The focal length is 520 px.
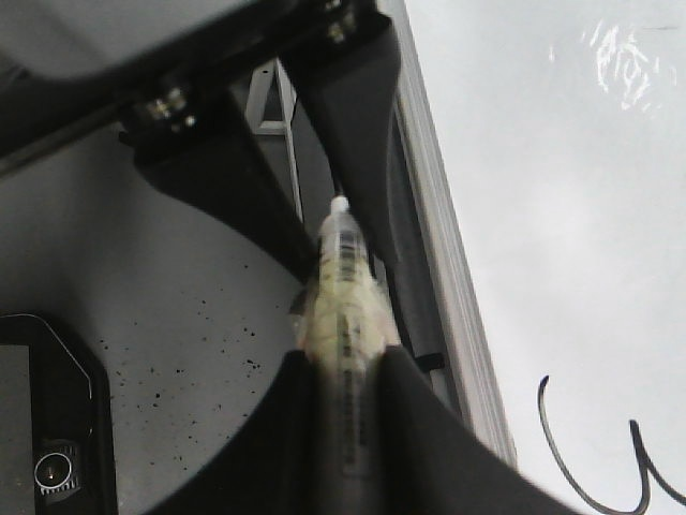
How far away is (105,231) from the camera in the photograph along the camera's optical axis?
3.605ft

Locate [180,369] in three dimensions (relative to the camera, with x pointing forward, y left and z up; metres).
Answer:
(1.043, 0.330, -0.244)

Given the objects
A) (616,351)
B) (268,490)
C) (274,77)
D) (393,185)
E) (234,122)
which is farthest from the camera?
(274,77)

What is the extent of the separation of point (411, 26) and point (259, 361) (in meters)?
0.862

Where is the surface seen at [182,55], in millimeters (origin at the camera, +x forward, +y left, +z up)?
(95, 30, 34)

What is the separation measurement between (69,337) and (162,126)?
986mm

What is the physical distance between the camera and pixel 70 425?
831 millimetres

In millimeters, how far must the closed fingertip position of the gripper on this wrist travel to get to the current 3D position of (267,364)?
1008

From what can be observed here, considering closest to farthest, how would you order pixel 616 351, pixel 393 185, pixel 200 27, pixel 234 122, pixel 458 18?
pixel 200 27, pixel 234 122, pixel 616 351, pixel 458 18, pixel 393 185

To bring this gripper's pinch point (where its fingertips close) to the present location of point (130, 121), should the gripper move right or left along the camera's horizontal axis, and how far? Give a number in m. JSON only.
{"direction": "left", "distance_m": 0.043}

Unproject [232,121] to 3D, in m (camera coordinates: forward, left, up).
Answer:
(0.109, 0.024, 0.026)

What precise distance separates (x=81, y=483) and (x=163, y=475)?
19.8 centimetres

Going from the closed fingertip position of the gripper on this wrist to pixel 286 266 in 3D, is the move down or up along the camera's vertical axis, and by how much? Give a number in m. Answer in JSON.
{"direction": "up", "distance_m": 0.026}

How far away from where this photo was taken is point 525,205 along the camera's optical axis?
0.284 meters

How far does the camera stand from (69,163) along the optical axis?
3.690 ft

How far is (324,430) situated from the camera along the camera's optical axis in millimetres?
93

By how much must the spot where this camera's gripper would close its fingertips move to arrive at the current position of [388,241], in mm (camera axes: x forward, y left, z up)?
(29, -11, 33)

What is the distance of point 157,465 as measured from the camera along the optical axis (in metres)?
0.971

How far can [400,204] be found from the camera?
43.7 cm

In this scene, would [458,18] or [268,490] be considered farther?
[458,18]

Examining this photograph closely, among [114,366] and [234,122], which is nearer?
[234,122]

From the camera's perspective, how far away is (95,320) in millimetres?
1032

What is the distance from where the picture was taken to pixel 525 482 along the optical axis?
68mm

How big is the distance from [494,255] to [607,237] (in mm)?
57

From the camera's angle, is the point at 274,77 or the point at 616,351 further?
the point at 274,77

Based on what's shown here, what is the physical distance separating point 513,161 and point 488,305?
0.080 m
